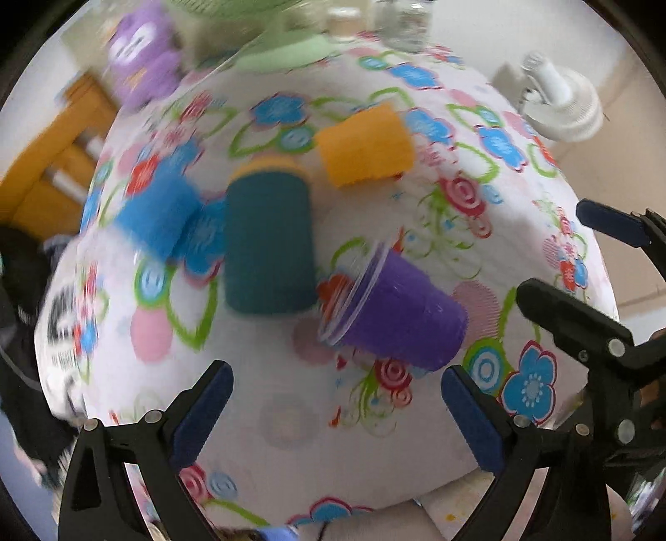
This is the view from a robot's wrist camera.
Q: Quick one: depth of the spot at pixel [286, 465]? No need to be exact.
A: 17 centimetres.
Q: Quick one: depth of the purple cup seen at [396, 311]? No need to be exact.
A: 14 centimetres.
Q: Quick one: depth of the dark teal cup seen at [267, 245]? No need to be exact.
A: 16 centimetres.
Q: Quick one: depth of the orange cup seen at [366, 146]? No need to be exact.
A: 17 centimetres.
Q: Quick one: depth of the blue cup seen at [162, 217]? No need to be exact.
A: 17 centimetres.
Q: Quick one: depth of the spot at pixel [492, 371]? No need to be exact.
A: 19 centimetres.
